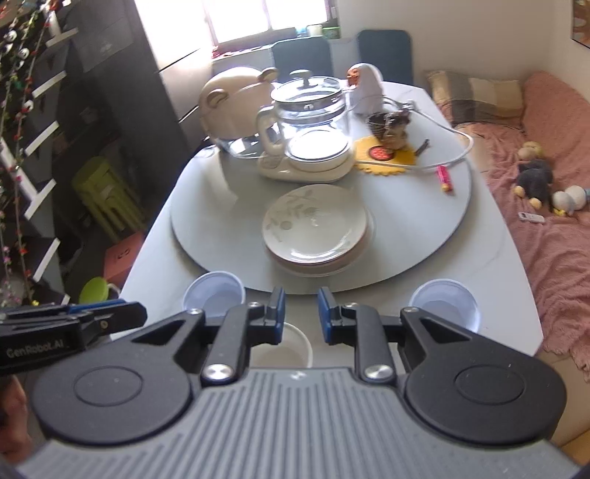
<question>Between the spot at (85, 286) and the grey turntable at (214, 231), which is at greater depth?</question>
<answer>Probably the spot at (85, 286).</answer>
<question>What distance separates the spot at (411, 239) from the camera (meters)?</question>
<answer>Close to 0.473 m.</answer>
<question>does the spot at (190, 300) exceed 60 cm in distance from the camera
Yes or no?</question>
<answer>No</answer>
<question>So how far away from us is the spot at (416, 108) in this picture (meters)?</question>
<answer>Close to 0.819 m.</answer>
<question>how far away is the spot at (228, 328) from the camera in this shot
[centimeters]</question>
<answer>Roughly 7.9 cm.</answer>
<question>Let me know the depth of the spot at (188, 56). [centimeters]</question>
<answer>136.9 cm from the camera.</answer>
